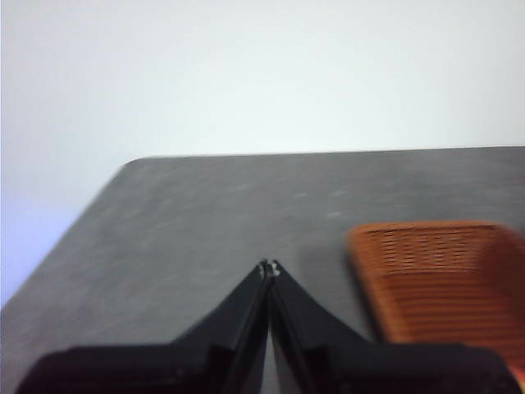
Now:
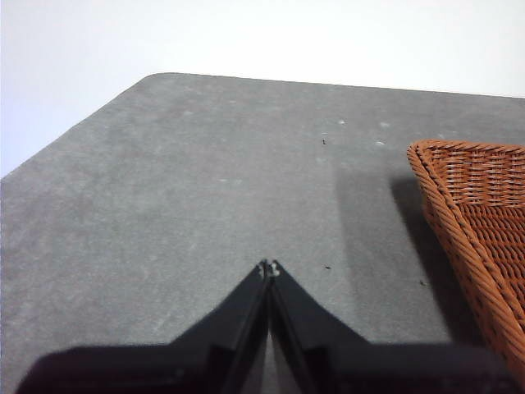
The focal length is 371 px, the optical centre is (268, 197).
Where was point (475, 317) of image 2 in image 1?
hidden
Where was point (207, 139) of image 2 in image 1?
[187, 229]
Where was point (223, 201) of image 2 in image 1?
[205, 292]
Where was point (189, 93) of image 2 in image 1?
[165, 179]
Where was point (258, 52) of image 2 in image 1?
[223, 135]
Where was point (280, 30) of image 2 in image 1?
[240, 115]
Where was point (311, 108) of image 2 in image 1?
[274, 183]
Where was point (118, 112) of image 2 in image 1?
[104, 209]
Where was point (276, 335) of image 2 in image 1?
on the gripper
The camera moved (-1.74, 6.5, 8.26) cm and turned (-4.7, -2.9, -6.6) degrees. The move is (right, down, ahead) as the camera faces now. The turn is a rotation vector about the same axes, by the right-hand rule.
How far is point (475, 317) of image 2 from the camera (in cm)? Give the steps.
Same point in image 1: hidden, so can't triangulate
Depth by eye: about 26.1 cm
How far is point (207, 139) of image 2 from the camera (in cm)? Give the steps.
Same point in image 1: (187, 229)
Lens distortion: small
With the camera's turn undone = (187, 229) rotated by (4.7, 2.9, 6.6) degrees = (205, 190)
Disparity in y = 190 - 139 = 51 px
Pixels from centre = 190 - 197 = -7 px
Depth = (focal length * move down - pixels from centre * move ahead) / disparity = (371 * 6.5 - (-7) * 8.26) / 51 = (2411.5 - (-57.82)) / 51 = 2469.32 / 51 = 48.4 cm
